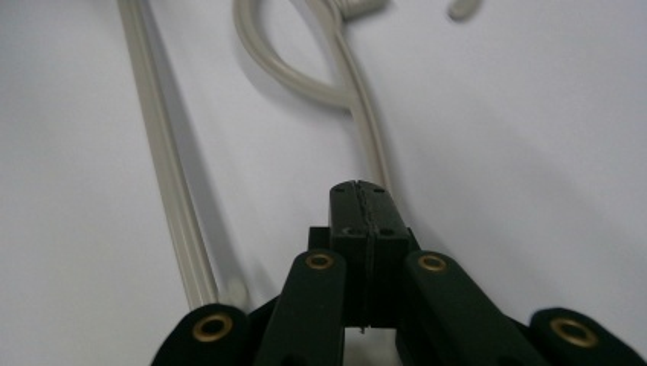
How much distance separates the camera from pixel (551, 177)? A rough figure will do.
14 centimeters
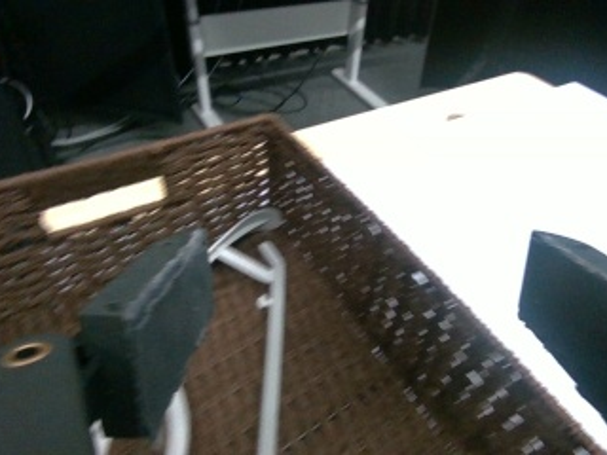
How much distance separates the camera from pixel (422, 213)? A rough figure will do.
44 centimeters
